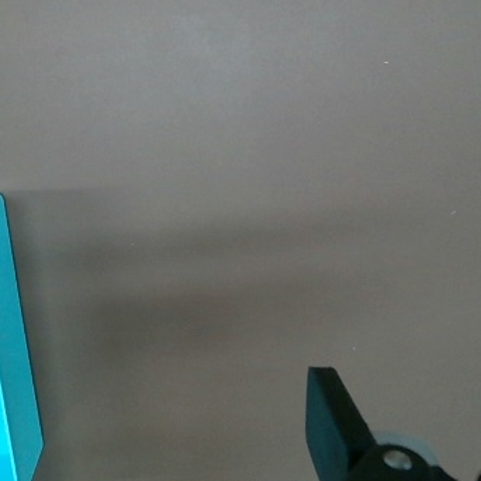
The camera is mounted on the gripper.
Camera view: the tray at (4, 305) left or right of the gripper?
A) left
B) right
=> A) left
How far in the gripper's pointing direction does the tray at (4, 305) lie beyond the fingertips?
A) 37.4 cm
B) 150.6 cm
C) 75.0 cm
=> A) 37.4 cm
